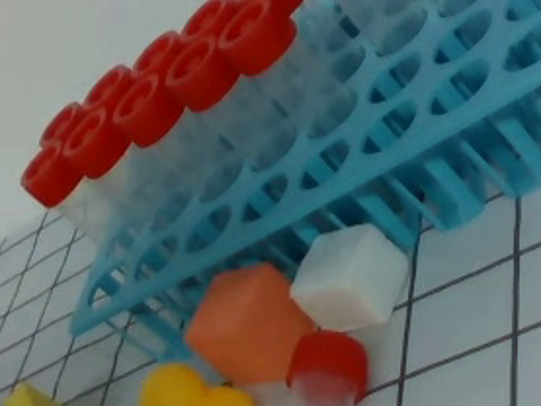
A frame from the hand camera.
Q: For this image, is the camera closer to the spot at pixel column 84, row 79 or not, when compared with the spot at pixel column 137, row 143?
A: No
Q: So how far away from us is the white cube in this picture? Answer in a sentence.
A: It's roughly 42.8 cm from the lens.
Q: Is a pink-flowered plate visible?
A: No
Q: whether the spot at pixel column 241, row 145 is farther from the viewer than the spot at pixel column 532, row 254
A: Yes
